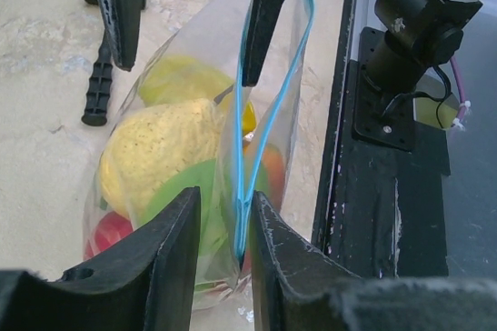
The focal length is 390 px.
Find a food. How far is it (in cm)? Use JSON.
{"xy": [165, 139], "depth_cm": 23.0}
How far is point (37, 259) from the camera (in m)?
0.30
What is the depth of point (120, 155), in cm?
23.3
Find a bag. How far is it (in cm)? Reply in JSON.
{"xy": [192, 139], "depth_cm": 23.2}
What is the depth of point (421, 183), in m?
0.41
